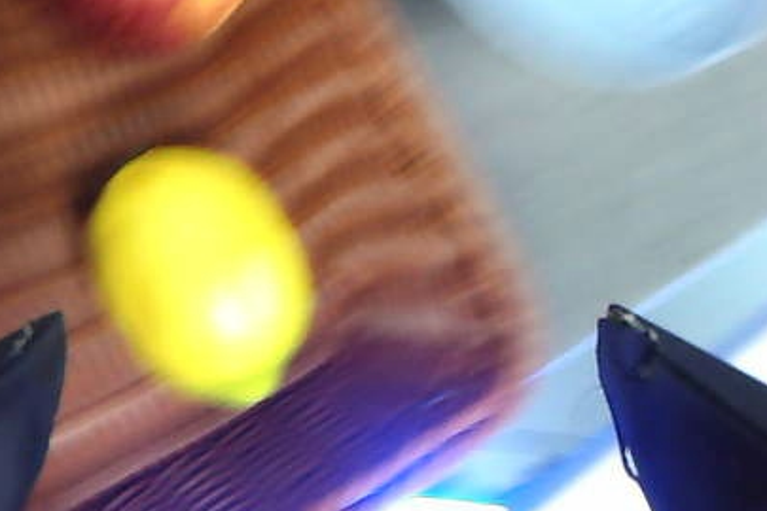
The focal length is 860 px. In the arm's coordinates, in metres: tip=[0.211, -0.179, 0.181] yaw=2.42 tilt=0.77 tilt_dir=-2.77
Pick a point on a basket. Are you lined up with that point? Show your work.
Basket: pixel (341, 184)
Spot straight below the gripper: (167, 383)
Gap right in the image ≈ 0.065 m
Gap up in the image ≈ 0.071 m
Image right, in the arm's axes = (cos(yaw), sin(yaw)) = (cos(2.42), sin(2.42)) = (-0.751, 0.661)
Image up, in the arm's axes = (-sin(yaw), cos(yaw)) = (-0.661, -0.751)
Move = gap right · image right + gap up · image up = 0.065 · (-0.751, 0.661) + 0.071 · (-0.661, -0.751) = (-0.096, -0.010) m
New position = tip + move = (0.211, -0.179) + (-0.096, -0.010) = (0.115, -0.189) m
Length of the move = √((-0.096)² + (-0.010)²) = 0.097 m
Lined up (within 0.02 m)? 0.097 ≥ 0.02, so no
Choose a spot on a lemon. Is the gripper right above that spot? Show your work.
Lemon: pixel (199, 273)
Spot straight below the gripper: (167, 383)
Gap right in the image ≈ 0.004 m
Gap up in the image ≈ 0.027 m
Image right, in the arm's axes = (cos(yaw), sin(yaw)) = (cos(2.42), sin(2.42)) = (-0.751, 0.661)
Image up, in the arm's axes = (-sin(yaw), cos(yaw)) = (-0.661, -0.751)
Move = gap right · image right + gap up · image up = 0.004 · (-0.751, 0.661) + 0.027 · (-0.661, -0.751) = (-0.021, -0.018) m
New position = tip + move = (0.211, -0.179) + (-0.021, -0.018) = (0.190, -0.197) m
Length of the move = √((-0.021)² + (-0.018)²) = 0.028 m
Lined up (within 0.02 m)? 0.028 ≥ 0.02, so no
